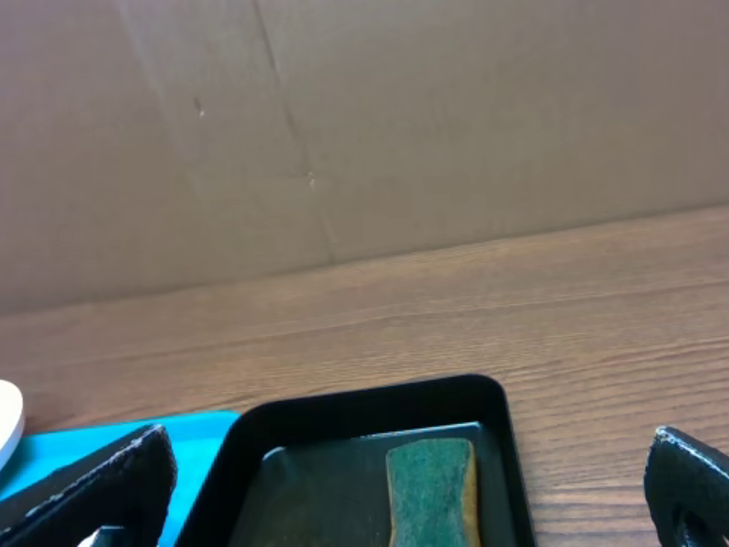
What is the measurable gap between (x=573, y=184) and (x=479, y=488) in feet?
1.32

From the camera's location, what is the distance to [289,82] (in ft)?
1.84

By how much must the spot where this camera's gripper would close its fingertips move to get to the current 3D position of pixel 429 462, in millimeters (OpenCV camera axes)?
(30, 75, 189)

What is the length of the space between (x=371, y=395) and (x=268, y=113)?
0.38 m

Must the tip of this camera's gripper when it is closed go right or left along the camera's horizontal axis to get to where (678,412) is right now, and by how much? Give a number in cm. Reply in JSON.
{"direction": "right", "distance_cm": 19.7}

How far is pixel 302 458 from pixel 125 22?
0.50 m

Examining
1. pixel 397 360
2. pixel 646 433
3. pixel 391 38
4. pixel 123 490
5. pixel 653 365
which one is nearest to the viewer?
pixel 123 490

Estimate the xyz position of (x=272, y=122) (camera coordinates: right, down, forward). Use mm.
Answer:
(-106, -177, 587)

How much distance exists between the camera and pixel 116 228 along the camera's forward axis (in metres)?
0.69

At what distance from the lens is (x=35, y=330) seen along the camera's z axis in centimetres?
71.0

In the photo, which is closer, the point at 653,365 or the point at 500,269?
the point at 653,365

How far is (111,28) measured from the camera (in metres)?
0.56

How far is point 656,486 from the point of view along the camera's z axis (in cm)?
8.7

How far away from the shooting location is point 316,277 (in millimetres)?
641

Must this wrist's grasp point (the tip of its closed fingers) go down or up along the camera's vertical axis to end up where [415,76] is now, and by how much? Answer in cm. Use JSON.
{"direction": "up", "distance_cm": 25.1}

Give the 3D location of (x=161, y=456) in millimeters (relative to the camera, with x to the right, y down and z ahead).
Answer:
(-37, 34, 95)

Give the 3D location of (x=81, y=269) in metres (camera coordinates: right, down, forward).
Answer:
(-0.402, -0.006, 0.738)

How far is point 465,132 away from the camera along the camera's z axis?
1.829ft

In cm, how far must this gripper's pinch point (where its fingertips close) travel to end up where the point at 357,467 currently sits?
25.6

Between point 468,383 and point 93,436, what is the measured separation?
0.32 meters

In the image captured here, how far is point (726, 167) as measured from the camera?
529 mm

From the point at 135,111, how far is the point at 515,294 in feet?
1.60

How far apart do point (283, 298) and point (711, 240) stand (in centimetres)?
48.1

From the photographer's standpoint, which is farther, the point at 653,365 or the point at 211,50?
the point at 211,50

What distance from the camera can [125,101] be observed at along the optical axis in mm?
601

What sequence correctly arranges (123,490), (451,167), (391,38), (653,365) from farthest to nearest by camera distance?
(451,167), (391,38), (653,365), (123,490)
